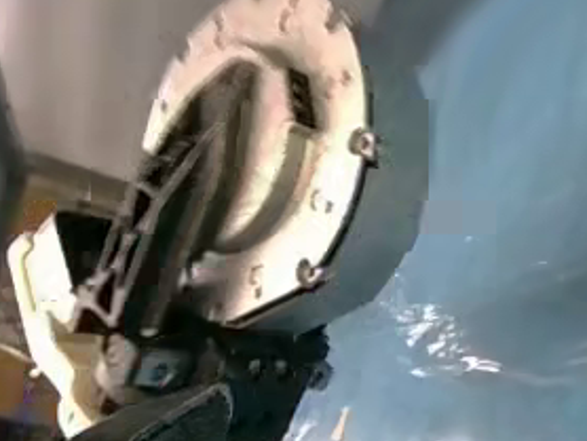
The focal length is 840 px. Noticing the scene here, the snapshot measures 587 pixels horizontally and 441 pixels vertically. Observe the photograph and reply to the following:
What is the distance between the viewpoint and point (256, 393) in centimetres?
22.1

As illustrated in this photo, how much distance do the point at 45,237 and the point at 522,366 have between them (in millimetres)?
160

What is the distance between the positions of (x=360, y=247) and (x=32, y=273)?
0.403ft

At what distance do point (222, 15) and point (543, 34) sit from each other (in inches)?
8.00

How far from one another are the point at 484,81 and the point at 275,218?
269 mm

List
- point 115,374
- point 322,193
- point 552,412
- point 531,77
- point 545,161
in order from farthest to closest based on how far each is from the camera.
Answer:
point 531,77 → point 545,161 → point 552,412 → point 115,374 → point 322,193

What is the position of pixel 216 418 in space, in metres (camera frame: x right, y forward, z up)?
(-0.009, 0.100, -0.024)

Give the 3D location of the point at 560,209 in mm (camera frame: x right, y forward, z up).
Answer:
(97, 296, 4)

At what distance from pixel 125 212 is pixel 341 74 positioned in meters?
0.07

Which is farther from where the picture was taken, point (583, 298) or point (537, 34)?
point (537, 34)

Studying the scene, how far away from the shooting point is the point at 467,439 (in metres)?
0.30

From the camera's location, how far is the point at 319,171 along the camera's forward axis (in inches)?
7.23

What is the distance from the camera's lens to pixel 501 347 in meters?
0.30

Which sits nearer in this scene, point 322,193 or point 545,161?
point 322,193

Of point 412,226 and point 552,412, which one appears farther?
point 552,412

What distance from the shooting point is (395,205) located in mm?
181

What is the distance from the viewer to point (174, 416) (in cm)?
8.8

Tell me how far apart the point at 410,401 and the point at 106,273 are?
7.71 inches

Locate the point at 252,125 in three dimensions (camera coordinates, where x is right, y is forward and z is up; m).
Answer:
(-0.008, 0.194, 0.021)

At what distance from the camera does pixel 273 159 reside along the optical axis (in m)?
0.19

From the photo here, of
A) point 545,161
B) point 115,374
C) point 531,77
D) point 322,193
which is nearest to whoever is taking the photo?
point 322,193

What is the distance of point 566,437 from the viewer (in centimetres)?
23.6

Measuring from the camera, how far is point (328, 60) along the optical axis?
0.18 metres
